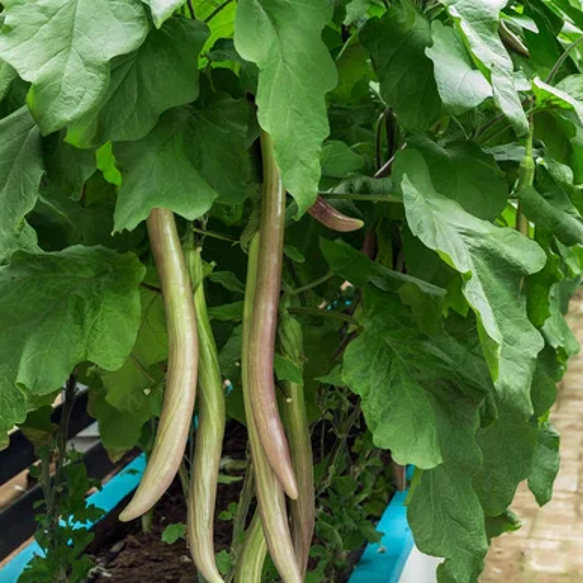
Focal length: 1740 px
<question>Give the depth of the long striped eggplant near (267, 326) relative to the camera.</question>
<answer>161.2 centimeters</answer>
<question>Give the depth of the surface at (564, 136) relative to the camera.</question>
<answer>185.8 centimeters</answer>
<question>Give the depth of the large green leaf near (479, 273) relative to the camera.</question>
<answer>159.3 centimeters</answer>
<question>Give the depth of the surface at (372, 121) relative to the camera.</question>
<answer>214.1 centimeters</answer>
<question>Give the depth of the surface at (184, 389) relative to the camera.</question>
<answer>156.8 centimeters</answer>
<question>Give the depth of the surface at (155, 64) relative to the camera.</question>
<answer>155.0 centimeters</answer>
